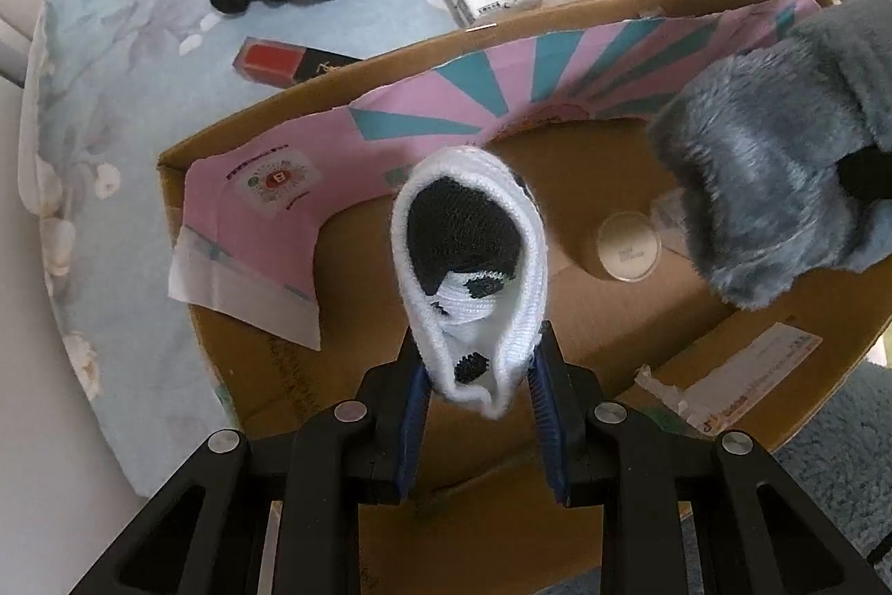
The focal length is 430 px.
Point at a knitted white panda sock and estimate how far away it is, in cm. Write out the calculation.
Pixel: (444, 224)
Edge pixels: (401, 294), (547, 270)
Apparent size = √((547 - 401)² + (294 - 270)²) = 148 px
Actual size ≈ 3.5 cm
Distance = focal length · actual size / apparent size = 430 · 3.5 / 148 = 10.2 cm
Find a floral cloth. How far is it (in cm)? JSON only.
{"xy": [137, 72], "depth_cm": 18.7}
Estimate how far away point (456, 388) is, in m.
0.104
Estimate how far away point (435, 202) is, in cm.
9.4
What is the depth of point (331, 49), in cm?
21.1
